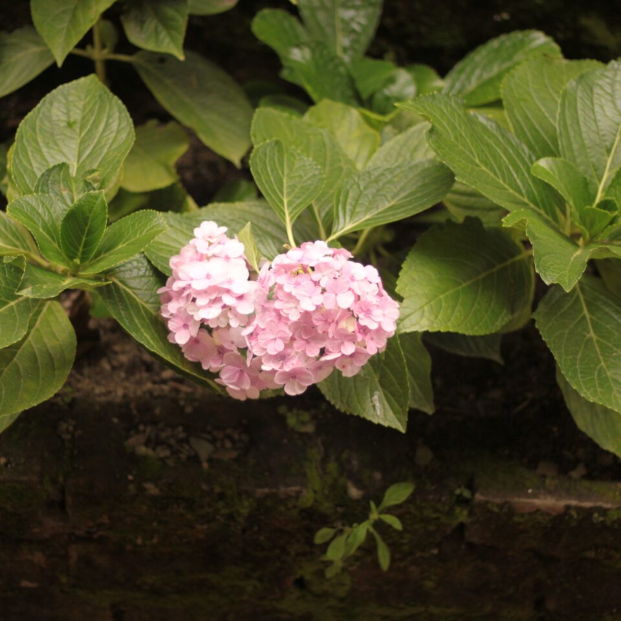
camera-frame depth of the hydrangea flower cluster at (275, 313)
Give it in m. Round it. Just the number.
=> 0.74
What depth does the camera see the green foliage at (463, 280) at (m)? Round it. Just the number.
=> 0.86
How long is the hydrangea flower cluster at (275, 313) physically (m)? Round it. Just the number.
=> 0.17
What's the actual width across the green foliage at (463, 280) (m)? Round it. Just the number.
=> 0.10
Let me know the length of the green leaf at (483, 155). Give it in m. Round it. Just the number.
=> 0.15
